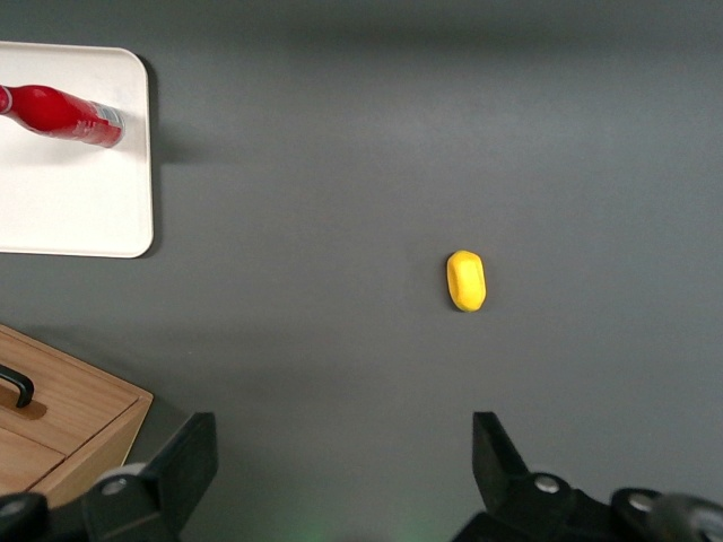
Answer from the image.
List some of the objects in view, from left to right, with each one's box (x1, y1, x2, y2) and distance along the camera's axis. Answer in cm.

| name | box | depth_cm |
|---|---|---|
| red bottle | [0, 85, 124, 147] | 45.0 |
| white tray | [0, 42, 153, 257] | 57.9 |
| wooden box | [0, 325, 153, 507] | 51.3 |
| yellow block | [447, 251, 487, 312] | 55.5 |

